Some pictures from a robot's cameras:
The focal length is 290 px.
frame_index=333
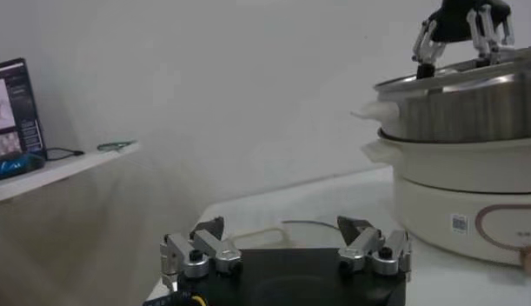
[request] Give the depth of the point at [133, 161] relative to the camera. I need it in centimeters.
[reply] 79.1
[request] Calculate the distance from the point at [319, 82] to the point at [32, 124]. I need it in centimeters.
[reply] 71.5
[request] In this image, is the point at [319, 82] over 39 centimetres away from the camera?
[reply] Yes.
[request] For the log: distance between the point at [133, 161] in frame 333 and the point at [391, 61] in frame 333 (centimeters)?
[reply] 72.0
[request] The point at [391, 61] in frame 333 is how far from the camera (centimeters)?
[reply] 68.2
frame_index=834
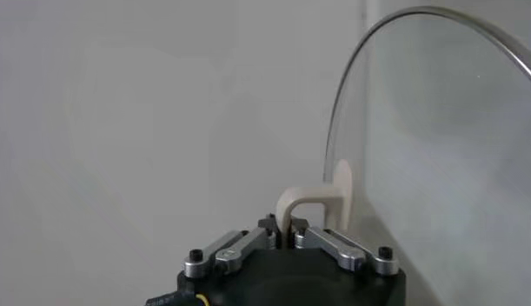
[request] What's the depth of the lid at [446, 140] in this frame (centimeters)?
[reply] 29.3
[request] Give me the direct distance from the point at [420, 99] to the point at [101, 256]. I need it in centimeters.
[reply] 74.6
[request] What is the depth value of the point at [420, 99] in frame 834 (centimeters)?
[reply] 34.0
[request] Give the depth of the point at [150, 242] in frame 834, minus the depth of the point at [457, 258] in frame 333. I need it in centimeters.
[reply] 32.9
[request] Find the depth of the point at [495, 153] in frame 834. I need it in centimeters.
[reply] 22.8
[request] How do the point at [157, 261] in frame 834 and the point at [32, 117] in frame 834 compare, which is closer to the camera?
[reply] point at [32, 117] in frame 834
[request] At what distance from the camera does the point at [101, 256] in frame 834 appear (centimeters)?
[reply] 68.4
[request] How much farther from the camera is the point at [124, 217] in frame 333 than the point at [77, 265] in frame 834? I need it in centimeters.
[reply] 13.9
